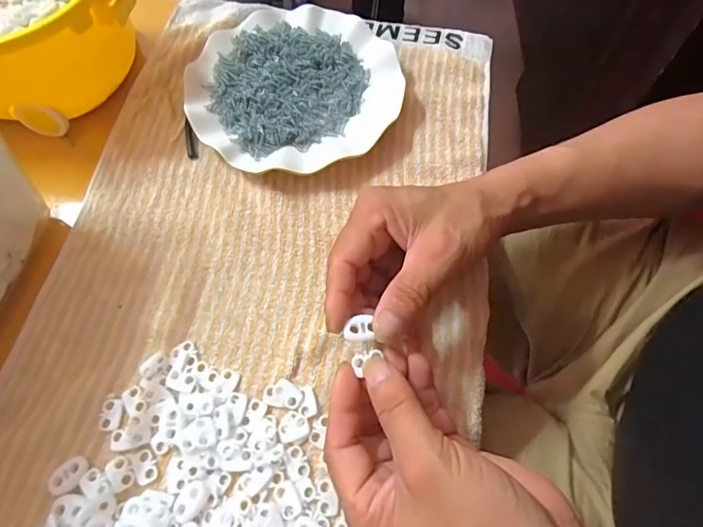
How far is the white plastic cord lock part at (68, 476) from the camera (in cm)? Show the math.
Opposite edges: (84, 457), (51, 494)
Actual span ≈ 2.9 cm
Apparent span = sqrt((84 - 51)^2 + (494 - 457)^2) = 50 px
Focal length ≈ 480 px
Depth = focal length * actual span / apparent span = 480 * 2.9 / 50 = 27.8 cm
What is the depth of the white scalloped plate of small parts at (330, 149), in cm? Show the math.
Opposite edges: (183, 87), (406, 87)
Actual span ≈ 19.5 cm
Apparent span = 406 - 183 = 223 px
Depth = focal length * actual span / apparent span = 480 * 19.5 / 223 = 42.0 cm
